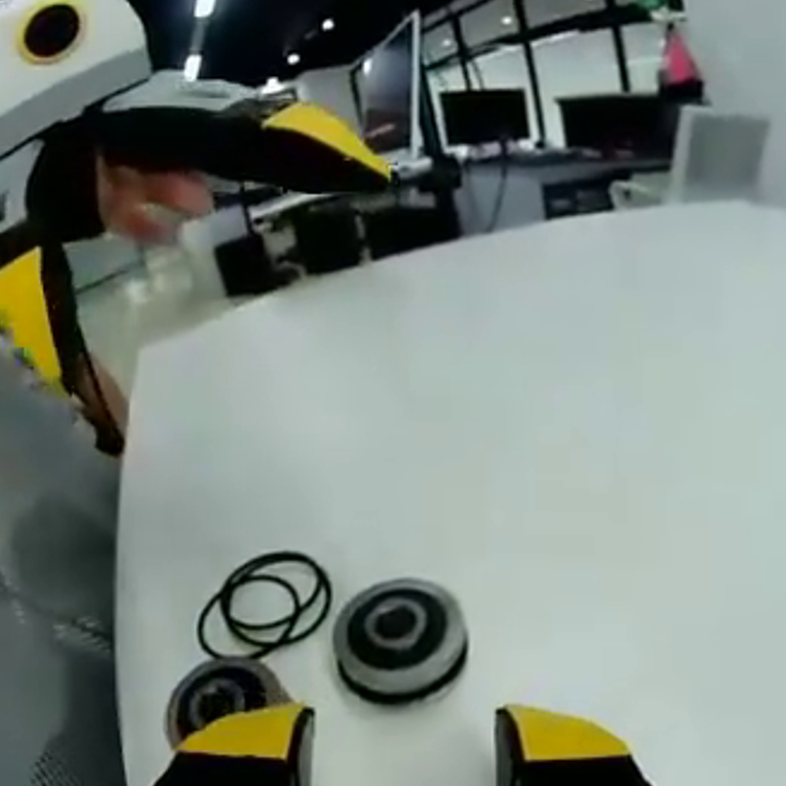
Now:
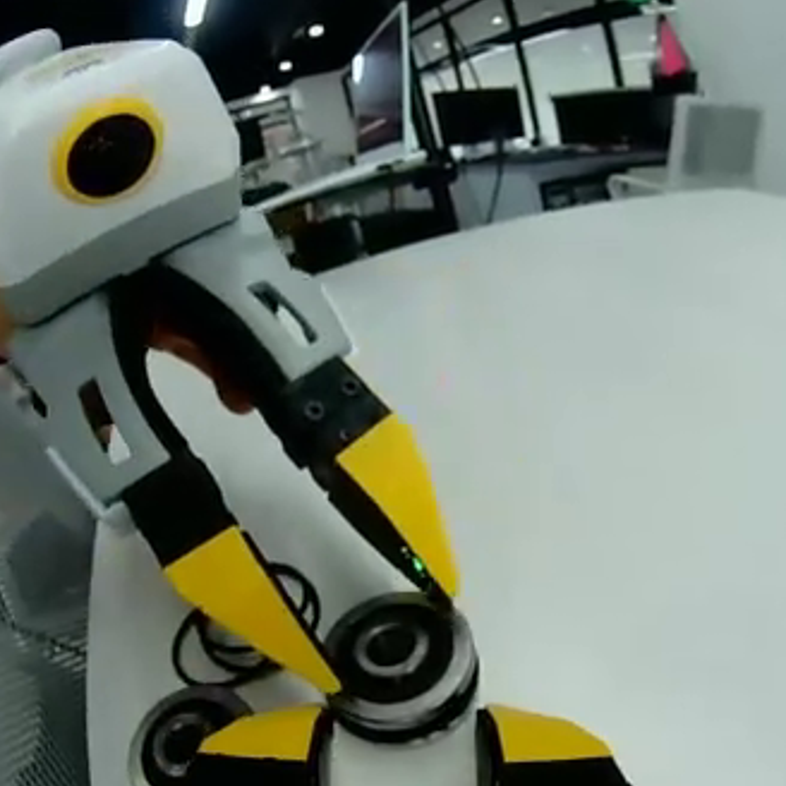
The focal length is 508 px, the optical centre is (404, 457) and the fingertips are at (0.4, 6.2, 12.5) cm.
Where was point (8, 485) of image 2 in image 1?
[15, 468]
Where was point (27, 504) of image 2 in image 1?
[34, 486]
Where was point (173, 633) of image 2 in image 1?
[200, 610]
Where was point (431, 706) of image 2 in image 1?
[430, 674]
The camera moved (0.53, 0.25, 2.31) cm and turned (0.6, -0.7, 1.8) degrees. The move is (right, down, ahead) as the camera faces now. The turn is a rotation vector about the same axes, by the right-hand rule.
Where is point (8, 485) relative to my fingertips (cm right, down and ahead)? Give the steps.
Match in image 1: (15, 468)
Lens distortion: too large to triangulate
Depth ≈ 22.2 cm
Right of the camera ≈ -22.3 cm
Down from the camera ≈ 1.5 cm
From the fingertips = (right, down, depth) - fingertips = (-22.3, 1.5, 22.2) - (0.4, 6.2, 12.5) = (-22.7, -4.7, 9.7) cm
Between the fingers? no
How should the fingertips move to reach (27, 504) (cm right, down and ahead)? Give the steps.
Match in image 1: (34, 486)
Lens distortion: too large to triangulate
Depth ≈ 22.9 cm
Right of the camera ≈ -21.4 cm
Down from the camera ≈ 2.6 cm
From the fingertips = (right, down, depth) - fingertips = (-21.4, 2.6, 22.9) - (0.4, 6.2, 12.5) = (-21.8, -3.6, 10.4) cm
Between the fingers? no
